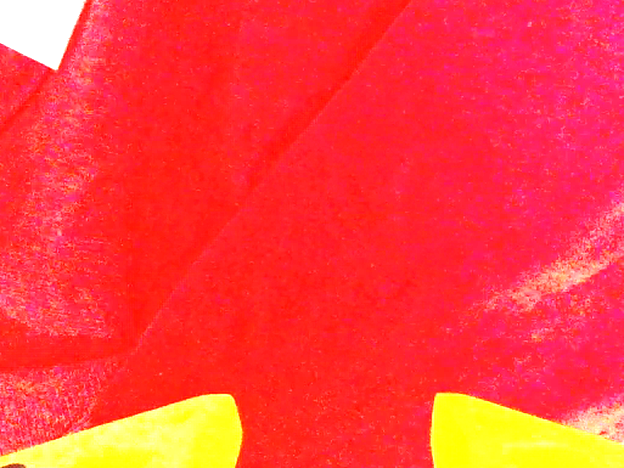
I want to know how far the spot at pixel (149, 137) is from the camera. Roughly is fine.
The depth is 84 mm.
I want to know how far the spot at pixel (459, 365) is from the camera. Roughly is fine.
101 mm.
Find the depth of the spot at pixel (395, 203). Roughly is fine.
Roughly 95 mm from the viewpoint.
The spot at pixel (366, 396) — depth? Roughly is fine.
Somewhere near 97 mm.
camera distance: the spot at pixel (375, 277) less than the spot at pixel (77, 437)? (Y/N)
N.
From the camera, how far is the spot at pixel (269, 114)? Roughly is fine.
Close to 88 mm.
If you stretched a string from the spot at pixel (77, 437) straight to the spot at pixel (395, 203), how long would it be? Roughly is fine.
Estimated: 68 mm.
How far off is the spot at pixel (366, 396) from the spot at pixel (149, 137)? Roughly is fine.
Roughly 65 mm in a straight line.
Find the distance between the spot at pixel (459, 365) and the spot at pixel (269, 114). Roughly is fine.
I get 65 mm.
